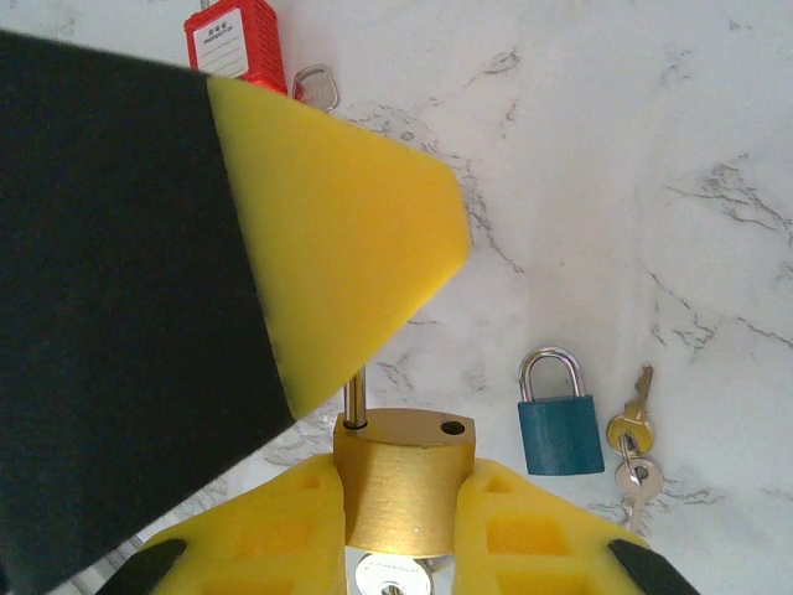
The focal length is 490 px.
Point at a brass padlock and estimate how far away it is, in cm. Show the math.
Location: (399, 484)
Edge pixels: (397, 554), (406, 409)
Apparent size = √((406 - 397)² + (554 - 409)²) = 145 px
True size ≈ 2.5 cm
Depth = focal length · true size / apparent size = 490 · 2.5 / 145 = 8.4 cm
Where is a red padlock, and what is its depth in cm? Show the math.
Location: (236, 44)
Edge pixels: (188, 47), (280, 47)
Apparent size = 280 - 188 = 92 px
True size ≈ 4.1 cm
Depth = focal length · true size / apparent size = 490 · 4.1 / 92 = 21.8 cm
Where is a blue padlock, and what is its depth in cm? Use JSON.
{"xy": [555, 428], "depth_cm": 15.9}
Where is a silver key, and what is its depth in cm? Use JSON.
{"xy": [394, 578], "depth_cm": 9.9}
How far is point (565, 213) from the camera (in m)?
0.171
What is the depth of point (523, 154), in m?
0.177
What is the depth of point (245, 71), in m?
0.206
